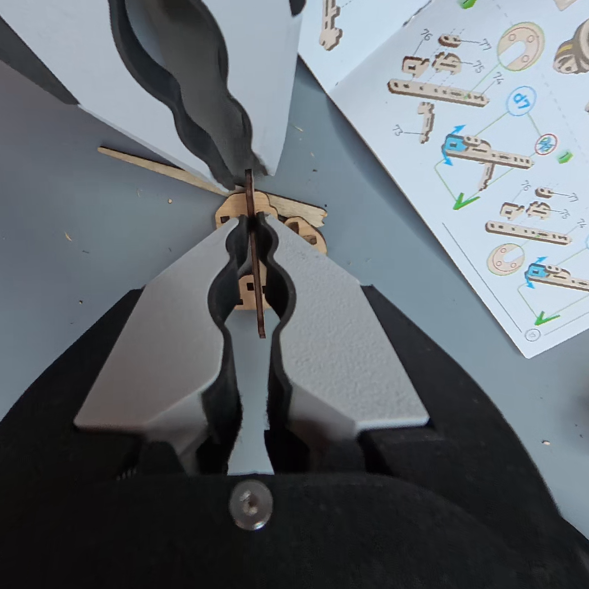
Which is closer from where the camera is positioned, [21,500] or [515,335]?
[21,500]

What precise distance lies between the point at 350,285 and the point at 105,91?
85 mm

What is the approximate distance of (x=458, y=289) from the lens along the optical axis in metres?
0.174

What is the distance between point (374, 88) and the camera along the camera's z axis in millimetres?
134

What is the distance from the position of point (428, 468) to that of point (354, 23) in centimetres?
13.8

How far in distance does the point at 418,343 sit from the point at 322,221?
0.089 meters

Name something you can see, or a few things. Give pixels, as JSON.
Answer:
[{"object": "thin wooden stick", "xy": [151, 164]}]

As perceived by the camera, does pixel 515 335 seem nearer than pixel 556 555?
No

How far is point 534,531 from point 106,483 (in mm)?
61

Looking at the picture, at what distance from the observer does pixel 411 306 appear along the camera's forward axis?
179mm

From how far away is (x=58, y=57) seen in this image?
0.078 meters

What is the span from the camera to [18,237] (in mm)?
166

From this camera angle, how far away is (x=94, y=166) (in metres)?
0.151

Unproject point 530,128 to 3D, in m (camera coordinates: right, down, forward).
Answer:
(0.088, -0.064, 0.140)

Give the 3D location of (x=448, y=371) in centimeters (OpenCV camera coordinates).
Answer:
(3.0, 1.5, 8.0)

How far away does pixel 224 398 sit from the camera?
7.7 centimetres

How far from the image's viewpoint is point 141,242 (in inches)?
6.56
